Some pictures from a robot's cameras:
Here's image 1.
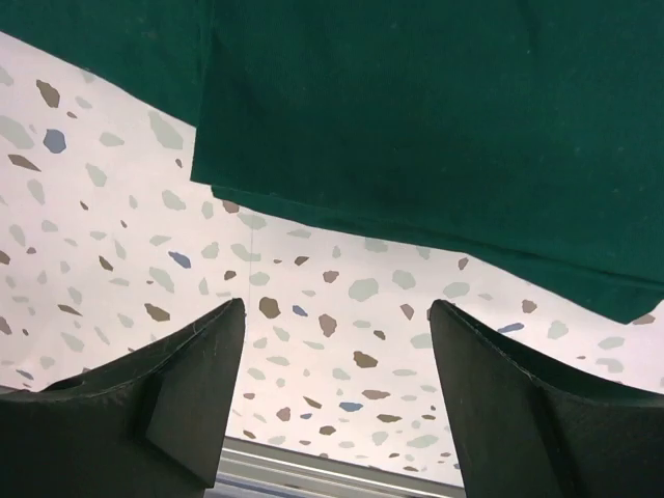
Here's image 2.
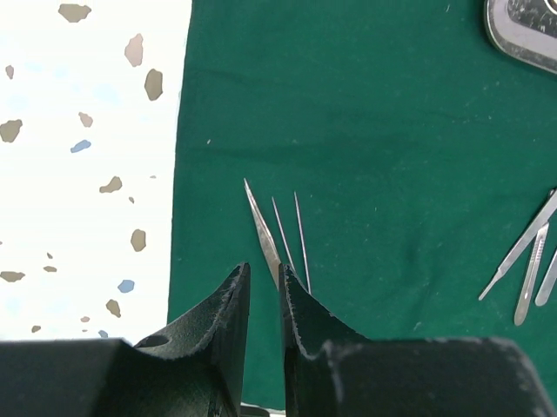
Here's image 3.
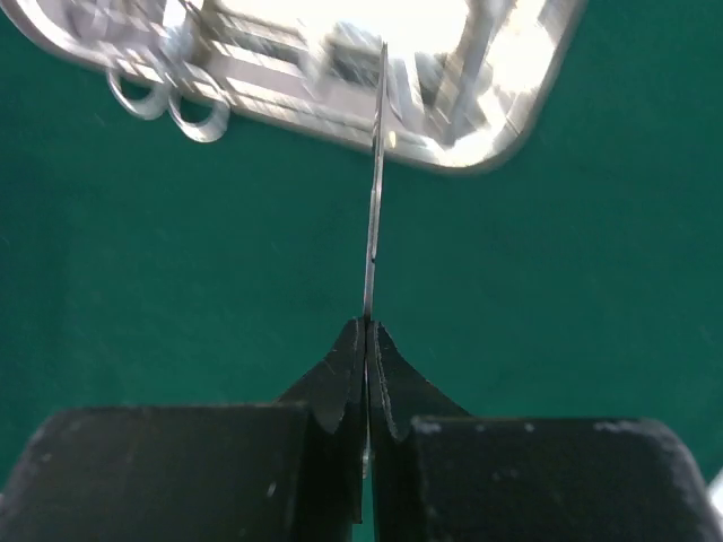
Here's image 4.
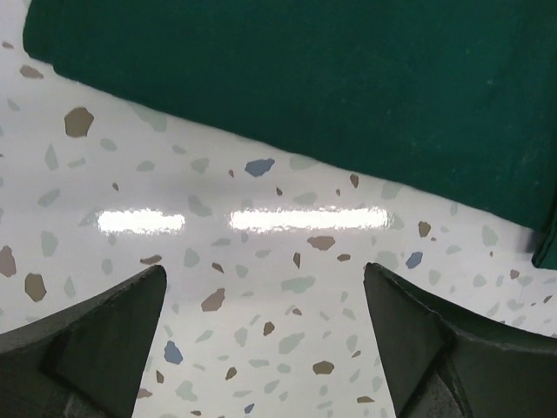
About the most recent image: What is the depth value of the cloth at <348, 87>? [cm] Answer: 21.8cm.
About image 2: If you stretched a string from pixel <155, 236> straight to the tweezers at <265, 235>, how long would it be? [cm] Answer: 8.7cm.
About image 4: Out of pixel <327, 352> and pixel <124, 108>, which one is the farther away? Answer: Pixel <327, 352>.
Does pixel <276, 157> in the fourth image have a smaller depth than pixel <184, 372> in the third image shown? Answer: Yep.
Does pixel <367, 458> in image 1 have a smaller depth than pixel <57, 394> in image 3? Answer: Nope.
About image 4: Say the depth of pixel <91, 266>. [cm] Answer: 22.3cm.
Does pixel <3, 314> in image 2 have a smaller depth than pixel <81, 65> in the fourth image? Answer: Nope.
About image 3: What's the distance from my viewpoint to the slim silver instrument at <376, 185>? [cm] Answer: 22.0cm.
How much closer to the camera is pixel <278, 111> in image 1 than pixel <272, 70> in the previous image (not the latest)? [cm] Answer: 3.3cm.
